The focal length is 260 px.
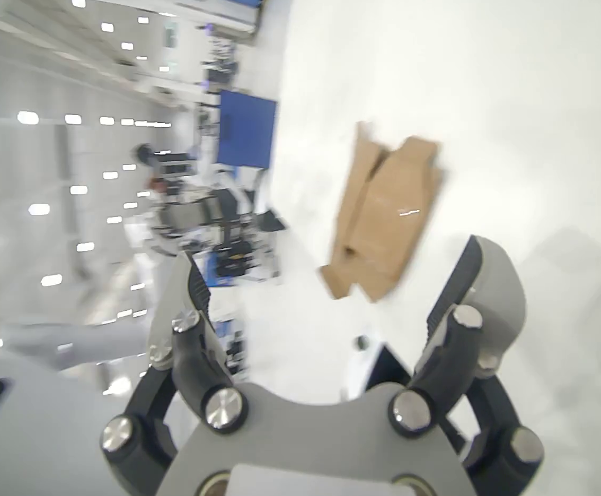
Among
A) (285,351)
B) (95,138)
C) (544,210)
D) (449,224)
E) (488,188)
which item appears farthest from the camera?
(95,138)

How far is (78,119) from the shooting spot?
5.02 meters

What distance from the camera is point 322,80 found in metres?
0.44

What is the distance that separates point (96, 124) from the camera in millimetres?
5414

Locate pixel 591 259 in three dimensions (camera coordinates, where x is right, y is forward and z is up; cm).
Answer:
(15.3, 11.9, -0.7)

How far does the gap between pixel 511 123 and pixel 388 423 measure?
0.654 ft

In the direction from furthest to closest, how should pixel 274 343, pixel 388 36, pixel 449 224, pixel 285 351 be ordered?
pixel 274 343, pixel 285 351, pixel 388 36, pixel 449 224

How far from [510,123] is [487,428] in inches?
7.28

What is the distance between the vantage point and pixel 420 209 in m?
0.22

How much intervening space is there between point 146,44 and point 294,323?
653.9 centimetres

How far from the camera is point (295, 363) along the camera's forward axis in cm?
286.6

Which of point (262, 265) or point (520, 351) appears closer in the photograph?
point (520, 351)

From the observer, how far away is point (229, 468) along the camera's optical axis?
52mm

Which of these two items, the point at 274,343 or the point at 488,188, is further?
the point at 274,343

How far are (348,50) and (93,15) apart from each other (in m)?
7.14

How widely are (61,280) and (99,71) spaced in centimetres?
438.6

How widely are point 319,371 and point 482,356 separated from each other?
249.4 cm

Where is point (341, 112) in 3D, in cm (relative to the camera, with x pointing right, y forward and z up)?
(6.5, 37.2, 20.7)

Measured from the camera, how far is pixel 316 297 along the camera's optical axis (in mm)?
2422

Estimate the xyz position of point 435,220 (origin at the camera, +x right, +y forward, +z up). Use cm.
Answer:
(11.9, 21.3, 2.4)

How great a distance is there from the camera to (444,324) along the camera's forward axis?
0.234 ft

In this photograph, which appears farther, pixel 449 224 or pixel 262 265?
pixel 262 265

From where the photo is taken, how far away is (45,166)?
440.8cm
